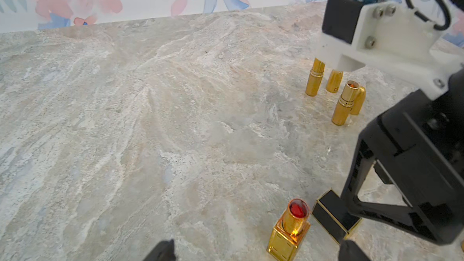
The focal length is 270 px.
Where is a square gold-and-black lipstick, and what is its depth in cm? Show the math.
Position in the image: (288, 232)
Endpoints: (275, 224), (303, 238)
Size in the image = √((303 − 275)² + (238 − 224)²) = 31 px
Actual size ≈ 2.3 cm
Distance = focal length × actual size / size in the image = 270 × 2.3 / 31 = 20.0 cm
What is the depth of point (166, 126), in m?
0.324
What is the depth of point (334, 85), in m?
0.413
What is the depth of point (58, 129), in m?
0.302
